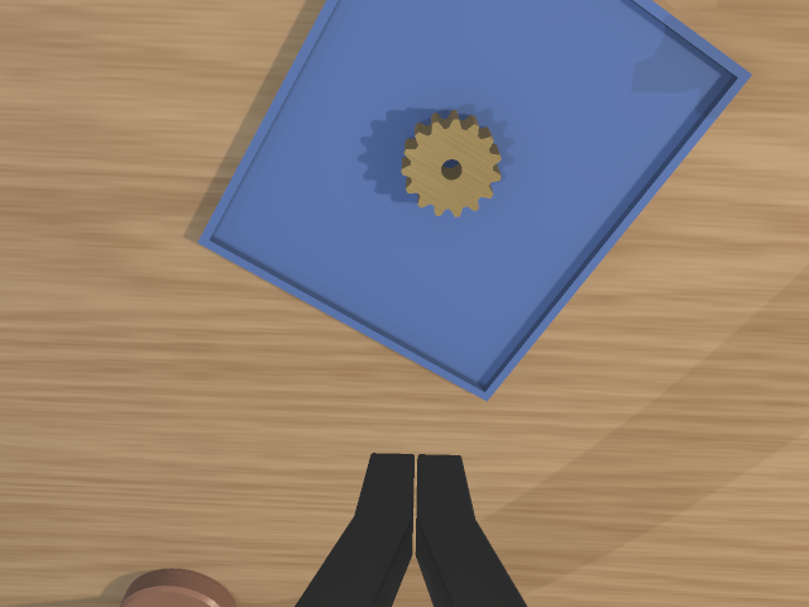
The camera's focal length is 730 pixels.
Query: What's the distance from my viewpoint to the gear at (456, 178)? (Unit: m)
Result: 0.389m
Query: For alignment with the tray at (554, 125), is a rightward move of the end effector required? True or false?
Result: true
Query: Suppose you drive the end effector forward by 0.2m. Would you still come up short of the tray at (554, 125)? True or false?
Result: true
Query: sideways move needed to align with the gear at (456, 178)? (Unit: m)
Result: right by 0.019m
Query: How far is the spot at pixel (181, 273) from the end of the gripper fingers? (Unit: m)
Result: 0.318m
